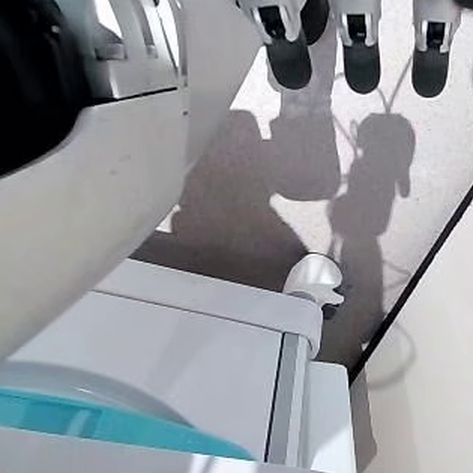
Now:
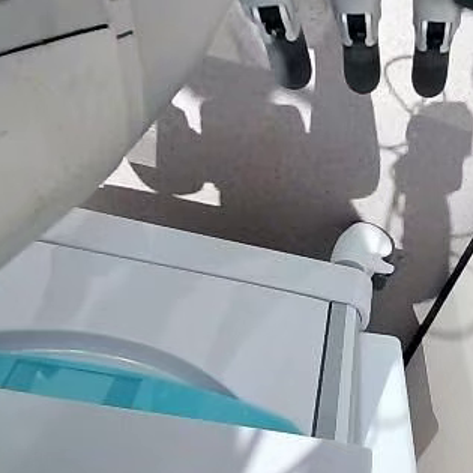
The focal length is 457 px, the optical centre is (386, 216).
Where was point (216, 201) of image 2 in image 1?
[169, 228]
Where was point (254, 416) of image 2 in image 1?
[211, 444]
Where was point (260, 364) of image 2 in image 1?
[215, 393]
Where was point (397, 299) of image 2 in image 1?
[345, 329]
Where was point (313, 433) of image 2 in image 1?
[265, 460]
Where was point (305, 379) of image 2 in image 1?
[258, 407]
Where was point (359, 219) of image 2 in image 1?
[311, 250]
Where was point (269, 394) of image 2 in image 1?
[223, 422]
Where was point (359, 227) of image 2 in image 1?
[311, 258]
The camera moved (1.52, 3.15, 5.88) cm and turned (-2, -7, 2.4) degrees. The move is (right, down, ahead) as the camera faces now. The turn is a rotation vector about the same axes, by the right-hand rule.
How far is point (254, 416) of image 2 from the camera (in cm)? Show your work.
Match in image 1: (211, 444)
Lens distortion: small
Without the rotation = (211, 444) rotated by (2, 7, -2.4) degrees = (283, 422)
Disparity in x = 283 - 254 = 29 px
Pixels from centre = 283 - 386 = -103 px
Depth = (focal length × move right - pixels from centre × move ahead) / disparity = (457 × 1.52 - (-103) × 5.88) / 29 = (694.64 - (-605.64)) / 29 = 1300.28 / 29 = 44.8 cm
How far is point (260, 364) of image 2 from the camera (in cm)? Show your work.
Match in image 1: (215, 393)
Lens distortion: small
Without the rotation = (215, 393) rotated by (2, 7, -2.4) degrees = (285, 374)
Disparity in x = 285 - 260 = 25 px
Pixels from centre = 285 - 386 = -101 px
Depth = (focal length × move right - pixels from centre × move ahead) / disparity = (457 × 1.52 - (-101) × 5.88) / 25 = (694.64 - (-593.88)) / 25 = 1288.52 / 25 = 51.5 cm
